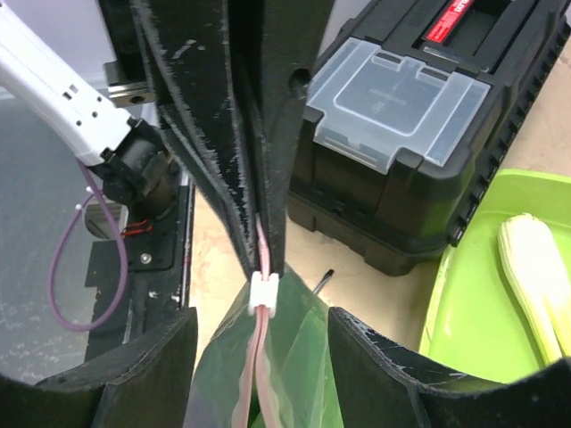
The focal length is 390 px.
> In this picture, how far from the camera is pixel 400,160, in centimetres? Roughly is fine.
That's 31 centimetres.
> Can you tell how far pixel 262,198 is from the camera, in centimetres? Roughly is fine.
Somewhere near 14 centimetres.
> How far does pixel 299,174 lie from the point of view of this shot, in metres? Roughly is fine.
Pixel 299,174 sits about 0.40 metres away.
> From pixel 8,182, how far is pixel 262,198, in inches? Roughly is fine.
24 inches
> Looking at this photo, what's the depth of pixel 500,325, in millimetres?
Its depth is about 439 millimetres.
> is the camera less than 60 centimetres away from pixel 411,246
Yep.
